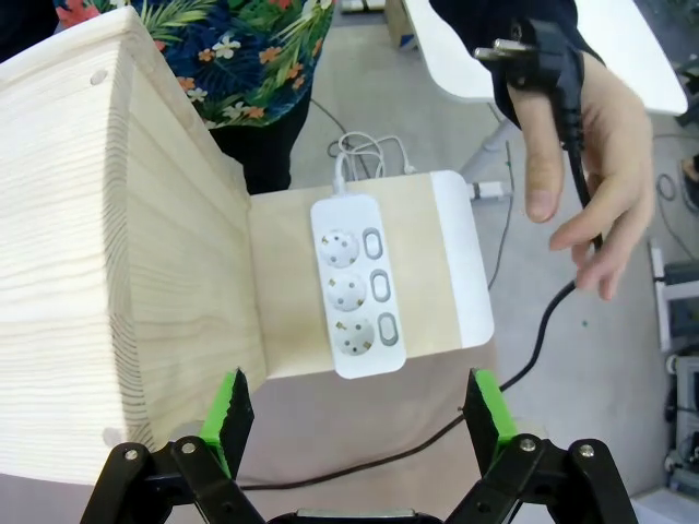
I'm wondering how far the point at 82,115 is from the white power strip at 355,284. Round it. -> around 0.3 m
What is the depth value of the point at 533,416? Round it. -> around 1.3 m
Report the depth value at the point at 688,252. Round it. -> around 1.5 m
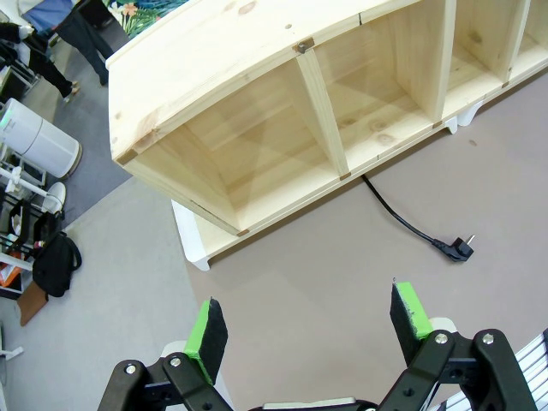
I'm wondering how far the point at 482,288 is from the point at 150,91. Round it. -> around 0.5 m
What is the depth value of the point at 482,288? Round it. -> around 0.4 m
Report the depth value at the point at 150,91. Round it. -> around 0.3 m
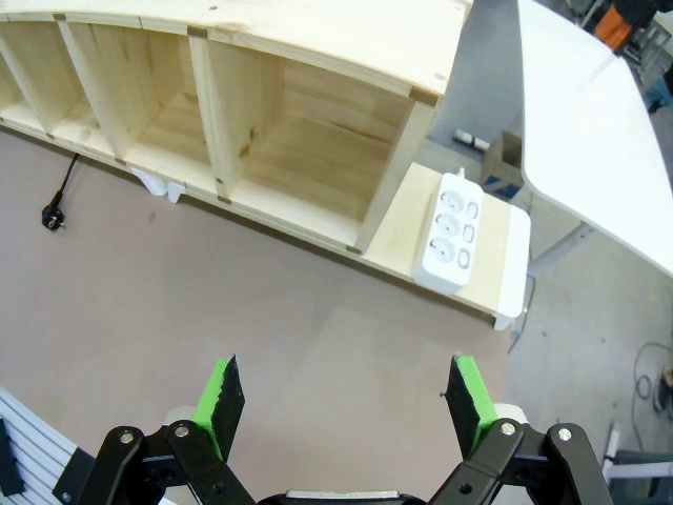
I'm wondering how far the plug at 49,219 is from the point at 47,328. Round it. -> around 0.2 m
What is the depth value of the point at 282,166? Round it. -> around 0.5 m
Report the depth value at the plug at 49,219. Round it. -> around 0.5 m
